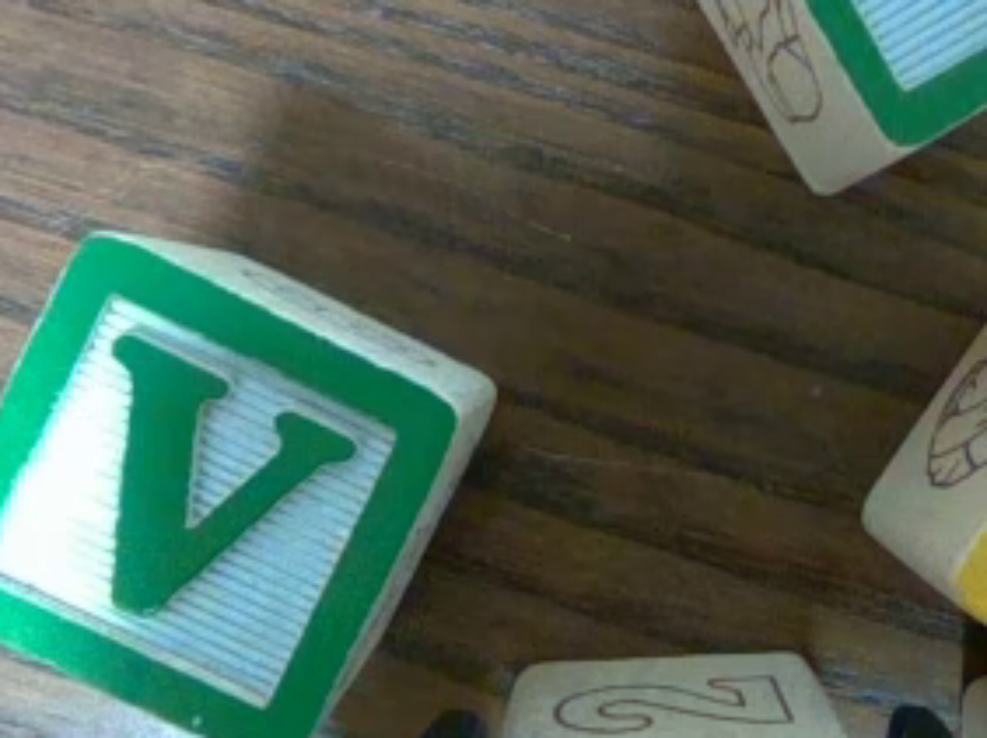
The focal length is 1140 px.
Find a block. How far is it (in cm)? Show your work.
Pixel: (229, 435)
Opposite edges: (6, 393), (402, 587)
Apparent size = sqrt((402 - 6)^2 + (587 - 393)^2) = 441 px
Physical size ≈ 3.1 cm
Depth = focal length * physical size / apparent size = 1140 * 3.1 / 441 = 8.0 cm
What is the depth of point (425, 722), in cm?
11.3
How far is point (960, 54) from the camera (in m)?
0.082
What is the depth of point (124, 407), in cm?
8.0
